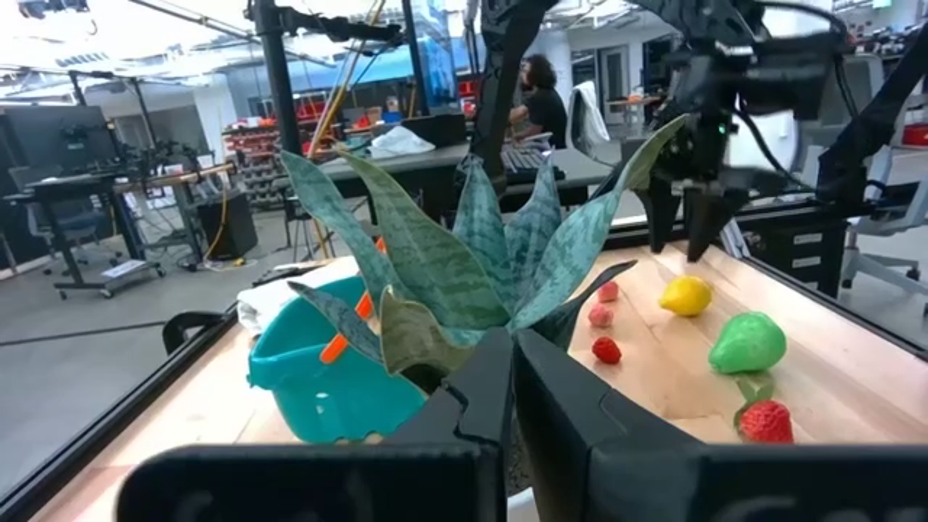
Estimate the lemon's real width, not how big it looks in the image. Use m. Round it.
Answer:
Around 0.05 m across.
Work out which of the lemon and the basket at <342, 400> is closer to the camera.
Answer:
The basket sits closer.
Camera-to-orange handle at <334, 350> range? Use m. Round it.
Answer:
Around 0.35 m.
